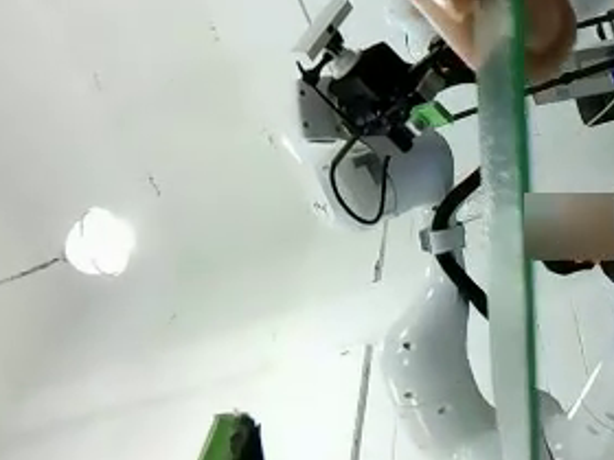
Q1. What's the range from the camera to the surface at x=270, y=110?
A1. 5.178 m

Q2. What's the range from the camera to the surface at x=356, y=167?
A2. 0.806 m

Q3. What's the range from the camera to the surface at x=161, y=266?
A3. 5.836 m

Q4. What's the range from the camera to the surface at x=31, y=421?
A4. 4.854 m

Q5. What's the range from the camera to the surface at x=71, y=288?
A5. 6.005 m

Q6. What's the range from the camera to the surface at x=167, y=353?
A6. 4.937 m

